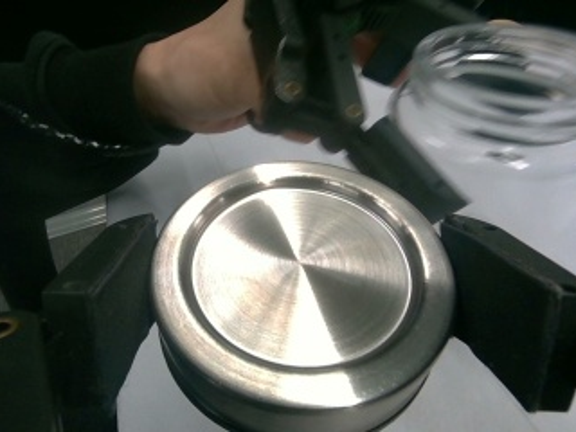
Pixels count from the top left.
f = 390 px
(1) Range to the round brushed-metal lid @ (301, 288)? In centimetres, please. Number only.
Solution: 8.1
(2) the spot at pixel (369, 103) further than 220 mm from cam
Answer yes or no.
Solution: yes
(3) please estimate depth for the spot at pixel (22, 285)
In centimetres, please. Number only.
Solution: 44.1
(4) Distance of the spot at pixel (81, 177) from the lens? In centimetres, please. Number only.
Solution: 26.0
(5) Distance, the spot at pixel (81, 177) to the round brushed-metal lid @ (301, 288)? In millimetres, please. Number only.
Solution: 234
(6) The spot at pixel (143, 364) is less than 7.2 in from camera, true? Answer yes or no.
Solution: no
